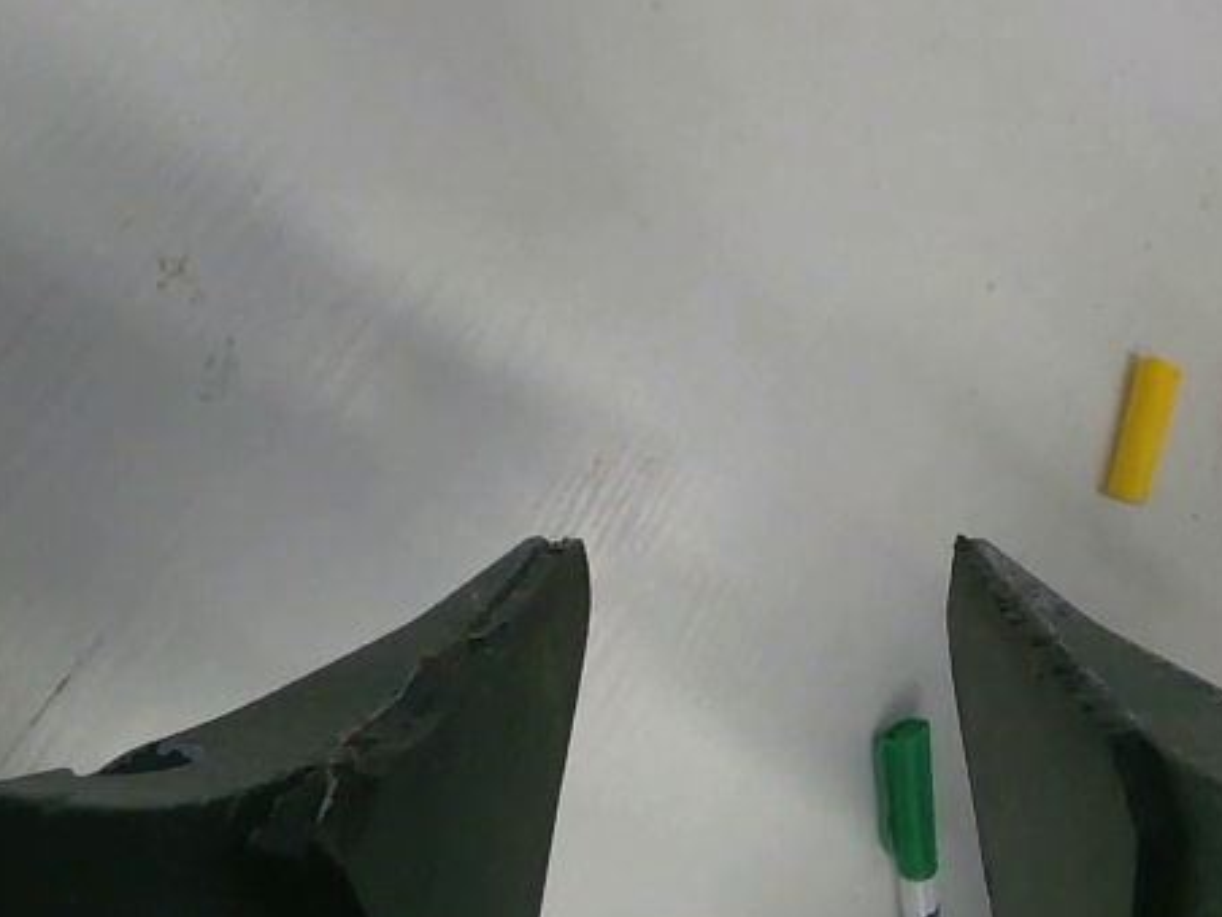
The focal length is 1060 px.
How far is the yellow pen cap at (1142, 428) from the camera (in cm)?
30.1
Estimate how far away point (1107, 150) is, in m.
0.296
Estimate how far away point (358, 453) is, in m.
0.215
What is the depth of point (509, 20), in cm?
22.1
